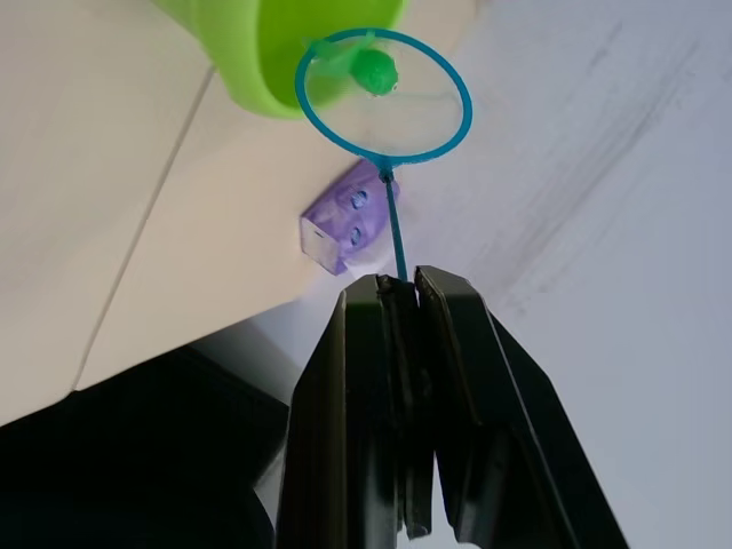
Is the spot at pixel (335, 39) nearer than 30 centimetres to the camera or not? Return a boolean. true
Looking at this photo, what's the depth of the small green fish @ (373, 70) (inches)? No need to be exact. About 7 inches.
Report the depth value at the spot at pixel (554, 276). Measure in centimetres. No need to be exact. 65 centimetres.
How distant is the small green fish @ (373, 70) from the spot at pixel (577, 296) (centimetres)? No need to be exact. The distance is about 56 centimetres.
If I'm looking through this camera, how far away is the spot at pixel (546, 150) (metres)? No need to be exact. Around 0.62 metres.
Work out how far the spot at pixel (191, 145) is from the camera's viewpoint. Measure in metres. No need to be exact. 0.32 metres.
